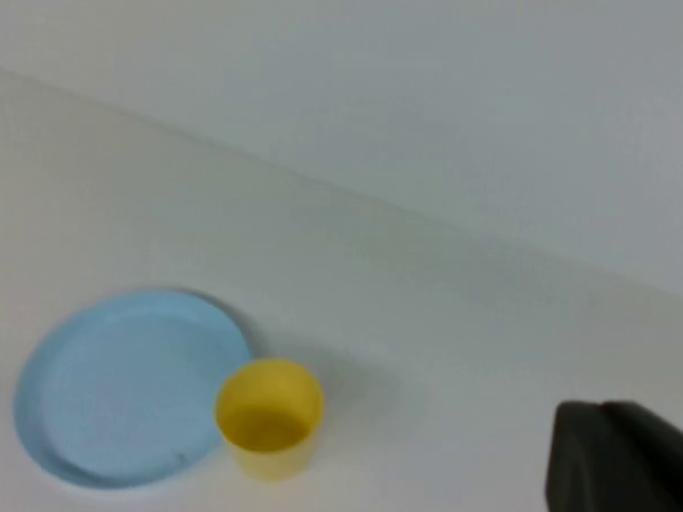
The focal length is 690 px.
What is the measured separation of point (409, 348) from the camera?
2.001 ft

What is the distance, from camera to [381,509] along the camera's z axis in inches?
20.45

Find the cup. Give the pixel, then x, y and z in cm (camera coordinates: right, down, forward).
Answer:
(270, 416), at (-5.6, 12.7, 54.2)

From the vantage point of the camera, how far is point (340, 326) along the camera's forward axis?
24.45 inches

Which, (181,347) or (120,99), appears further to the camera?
(120,99)

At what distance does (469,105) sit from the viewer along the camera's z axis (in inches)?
24.64

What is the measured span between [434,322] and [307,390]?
0.160 metres

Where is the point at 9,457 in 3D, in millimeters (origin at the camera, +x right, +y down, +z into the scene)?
(-255, 155, 526)

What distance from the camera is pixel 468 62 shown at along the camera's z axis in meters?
0.599

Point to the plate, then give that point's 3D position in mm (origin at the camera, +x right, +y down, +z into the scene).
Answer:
(129, 387), at (-175, 108, 565)

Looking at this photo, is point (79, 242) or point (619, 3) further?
point (79, 242)

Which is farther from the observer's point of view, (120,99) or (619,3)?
(120,99)

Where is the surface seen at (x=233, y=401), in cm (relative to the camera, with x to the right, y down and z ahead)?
(-8.2, 11.0, 51.7)

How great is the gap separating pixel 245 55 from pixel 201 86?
7.5cm

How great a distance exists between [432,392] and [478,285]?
0.127m

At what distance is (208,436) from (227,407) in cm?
4.9

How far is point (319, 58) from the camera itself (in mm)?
657

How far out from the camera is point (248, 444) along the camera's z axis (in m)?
0.531

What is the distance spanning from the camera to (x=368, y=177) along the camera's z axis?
2.375 ft
